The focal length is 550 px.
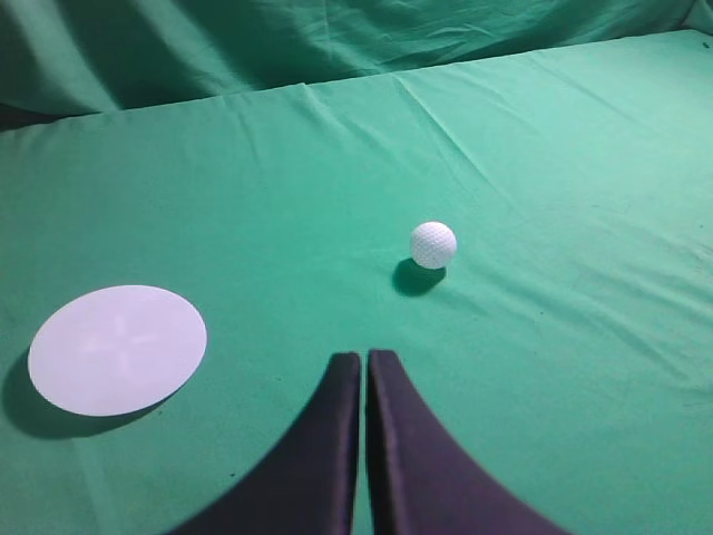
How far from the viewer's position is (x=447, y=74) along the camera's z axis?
2.568 ft

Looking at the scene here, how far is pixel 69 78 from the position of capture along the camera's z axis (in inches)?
25.94

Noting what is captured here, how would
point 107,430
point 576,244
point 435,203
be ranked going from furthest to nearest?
point 435,203 → point 576,244 → point 107,430

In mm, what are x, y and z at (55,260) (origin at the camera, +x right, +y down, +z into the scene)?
(-262, 10, 482)

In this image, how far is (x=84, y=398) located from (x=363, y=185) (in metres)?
0.324

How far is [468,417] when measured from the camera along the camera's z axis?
362mm

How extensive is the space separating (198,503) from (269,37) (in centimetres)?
59.3

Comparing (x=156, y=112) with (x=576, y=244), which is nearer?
(x=576, y=244)

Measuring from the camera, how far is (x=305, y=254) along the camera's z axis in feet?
1.601

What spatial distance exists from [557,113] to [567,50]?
0.709 feet

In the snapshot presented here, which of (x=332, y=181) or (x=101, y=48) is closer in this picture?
(x=332, y=181)

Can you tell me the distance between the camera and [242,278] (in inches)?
18.29

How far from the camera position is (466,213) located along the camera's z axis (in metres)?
0.534

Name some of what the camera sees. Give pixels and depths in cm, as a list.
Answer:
- plate (116, 347): 40.0 cm
- ball (435, 244): 44.2 cm
- bench (557, 167): 59.6 cm

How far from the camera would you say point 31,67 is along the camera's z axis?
63.0 centimetres

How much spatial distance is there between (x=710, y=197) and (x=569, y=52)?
380 millimetres

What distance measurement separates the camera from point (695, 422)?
359 millimetres

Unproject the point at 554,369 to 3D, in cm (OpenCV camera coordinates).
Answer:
(14.1, 8.5, 39.1)
